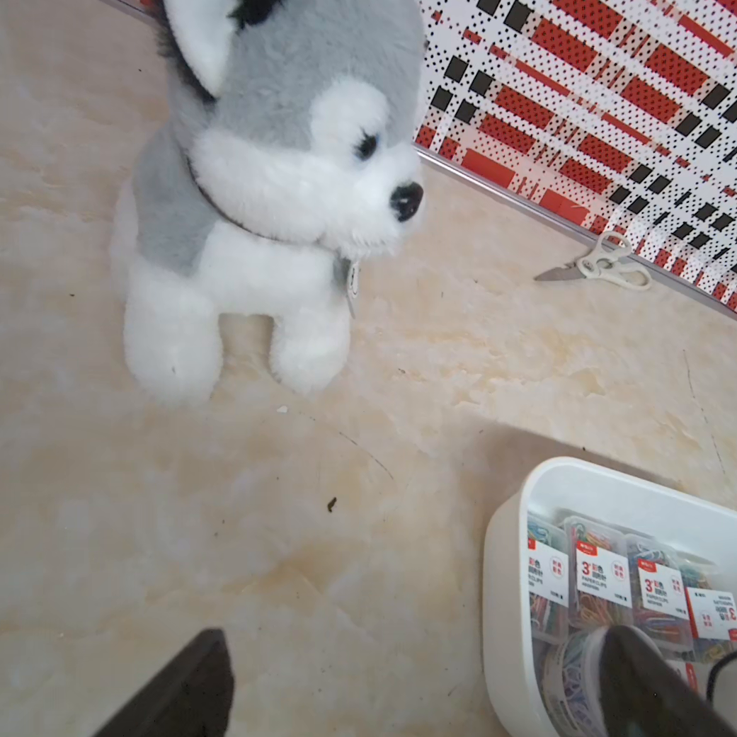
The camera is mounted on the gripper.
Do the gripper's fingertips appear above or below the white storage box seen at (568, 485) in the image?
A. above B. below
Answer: B
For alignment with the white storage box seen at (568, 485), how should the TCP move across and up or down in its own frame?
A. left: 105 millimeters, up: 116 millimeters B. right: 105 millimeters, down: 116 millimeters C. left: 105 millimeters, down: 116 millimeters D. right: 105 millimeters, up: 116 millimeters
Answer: B
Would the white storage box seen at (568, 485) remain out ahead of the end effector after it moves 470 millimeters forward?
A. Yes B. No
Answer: B
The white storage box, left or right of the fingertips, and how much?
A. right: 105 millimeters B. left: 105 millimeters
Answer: A
